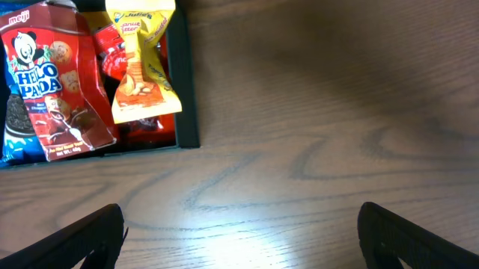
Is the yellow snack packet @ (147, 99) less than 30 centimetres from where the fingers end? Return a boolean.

true

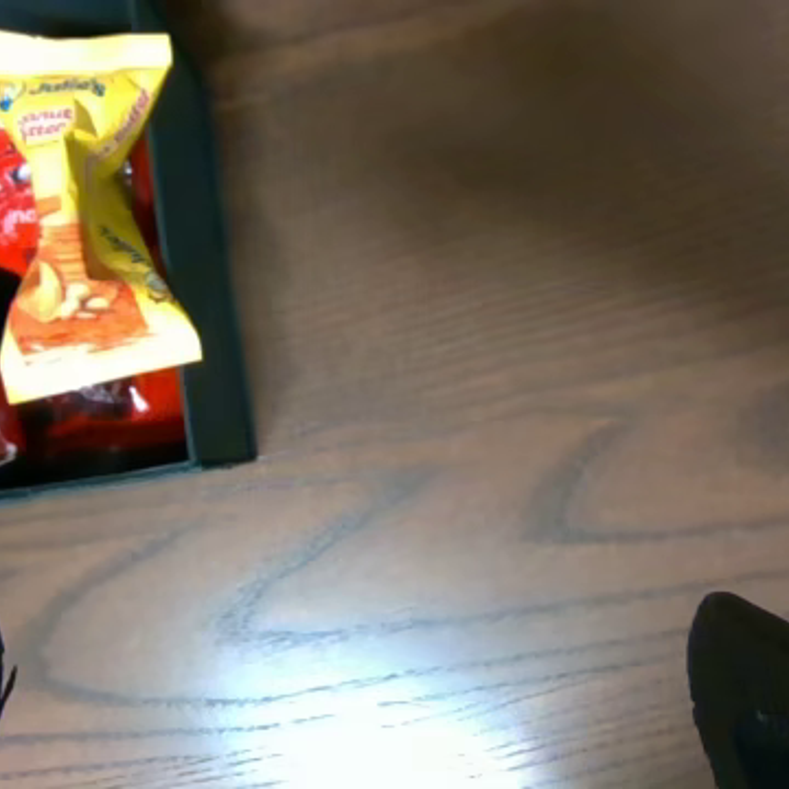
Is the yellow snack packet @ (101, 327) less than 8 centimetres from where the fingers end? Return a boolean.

false

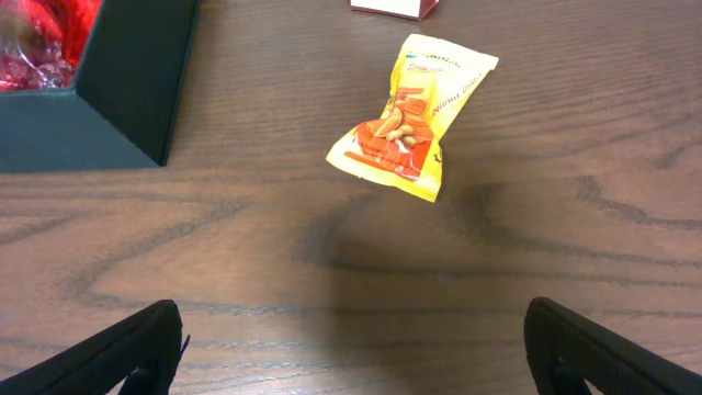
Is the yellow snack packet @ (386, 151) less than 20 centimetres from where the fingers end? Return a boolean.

true

